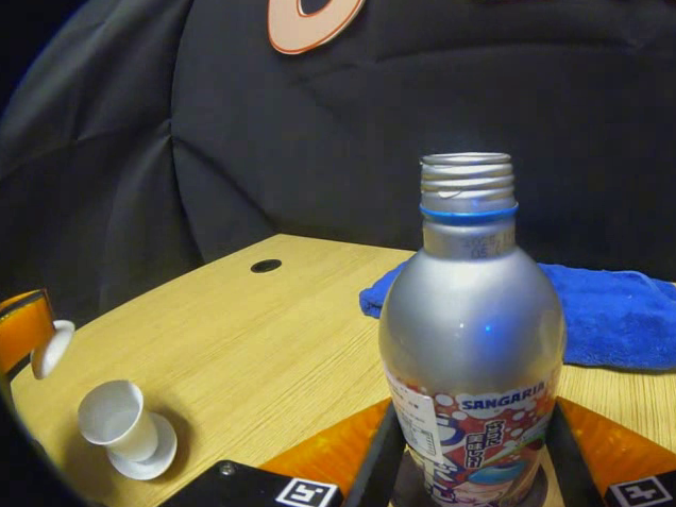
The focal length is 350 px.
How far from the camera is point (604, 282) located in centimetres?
21.7

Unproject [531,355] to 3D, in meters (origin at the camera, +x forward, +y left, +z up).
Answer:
(0.067, -0.044, -0.028)

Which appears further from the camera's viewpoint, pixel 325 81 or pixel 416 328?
pixel 325 81

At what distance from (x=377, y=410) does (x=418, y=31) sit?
36.9 cm

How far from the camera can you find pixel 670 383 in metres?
0.122

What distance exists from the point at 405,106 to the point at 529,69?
0.142m

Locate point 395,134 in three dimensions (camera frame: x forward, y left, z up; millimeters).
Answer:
(362, -57, 152)

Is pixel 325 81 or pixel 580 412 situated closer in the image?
pixel 580 412

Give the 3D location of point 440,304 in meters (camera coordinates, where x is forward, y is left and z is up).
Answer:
(0.073, -0.023, -0.013)

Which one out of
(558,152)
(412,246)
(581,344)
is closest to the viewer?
(581,344)

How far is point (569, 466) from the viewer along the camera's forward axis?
6.7 cm

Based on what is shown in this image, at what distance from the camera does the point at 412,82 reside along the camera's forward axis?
1.028ft

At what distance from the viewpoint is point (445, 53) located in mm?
271

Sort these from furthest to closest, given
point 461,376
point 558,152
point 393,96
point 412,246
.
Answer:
point 412,246 > point 393,96 > point 558,152 > point 461,376

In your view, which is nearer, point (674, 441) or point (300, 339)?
point (674, 441)

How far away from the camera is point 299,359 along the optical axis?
0.268 meters

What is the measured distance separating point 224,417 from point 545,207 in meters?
0.348

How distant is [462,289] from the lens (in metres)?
0.072

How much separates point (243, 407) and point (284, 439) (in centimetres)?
5.1

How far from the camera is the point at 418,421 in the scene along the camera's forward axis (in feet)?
0.279

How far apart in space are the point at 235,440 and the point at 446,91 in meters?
0.378

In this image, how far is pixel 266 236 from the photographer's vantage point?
64.5 cm

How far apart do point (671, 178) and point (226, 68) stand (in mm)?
688
